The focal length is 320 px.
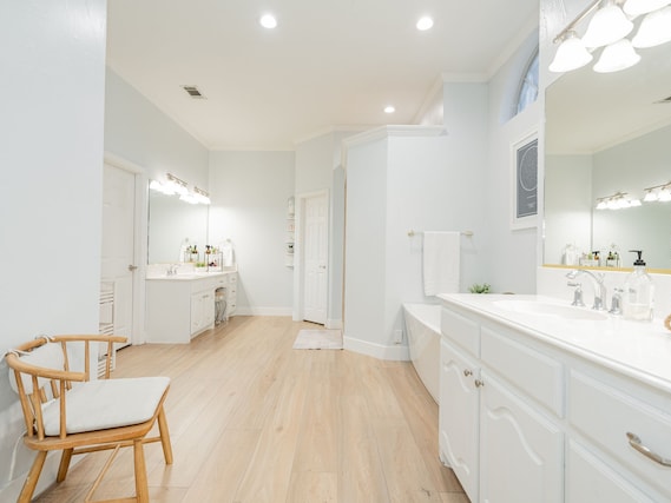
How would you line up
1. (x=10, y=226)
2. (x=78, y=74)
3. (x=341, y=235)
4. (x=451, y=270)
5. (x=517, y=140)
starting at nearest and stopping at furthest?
1. (x=10, y=226)
2. (x=78, y=74)
3. (x=517, y=140)
4. (x=451, y=270)
5. (x=341, y=235)

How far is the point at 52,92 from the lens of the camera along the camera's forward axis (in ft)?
4.64

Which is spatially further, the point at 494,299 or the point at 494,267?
the point at 494,267

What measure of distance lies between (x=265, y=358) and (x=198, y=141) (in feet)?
12.6

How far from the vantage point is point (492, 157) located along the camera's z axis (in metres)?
3.30

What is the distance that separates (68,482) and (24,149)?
153cm

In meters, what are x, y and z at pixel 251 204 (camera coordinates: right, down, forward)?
(-1.49, -0.84, 5.70)

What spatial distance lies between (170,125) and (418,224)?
3615 millimetres

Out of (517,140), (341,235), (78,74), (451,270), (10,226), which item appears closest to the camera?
(10,226)

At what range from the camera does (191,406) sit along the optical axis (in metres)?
2.28

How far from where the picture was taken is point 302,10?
257 cm

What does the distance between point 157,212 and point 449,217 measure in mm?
3642

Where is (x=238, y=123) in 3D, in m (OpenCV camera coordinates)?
(-1.43, -1.90, 4.72)

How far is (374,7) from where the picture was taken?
2.53 m

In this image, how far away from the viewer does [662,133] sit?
1183 millimetres

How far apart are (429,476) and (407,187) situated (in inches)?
101

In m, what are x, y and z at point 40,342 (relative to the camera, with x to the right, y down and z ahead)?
(-1.23, 0.38, 1.33)

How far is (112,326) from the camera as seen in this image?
3.17 meters

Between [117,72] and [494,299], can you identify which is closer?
[494,299]

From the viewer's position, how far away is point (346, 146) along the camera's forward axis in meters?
3.80

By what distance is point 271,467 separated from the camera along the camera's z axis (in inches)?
64.8

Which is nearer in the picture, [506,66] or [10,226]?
[10,226]

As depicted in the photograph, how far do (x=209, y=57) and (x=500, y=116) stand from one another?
9.60 feet
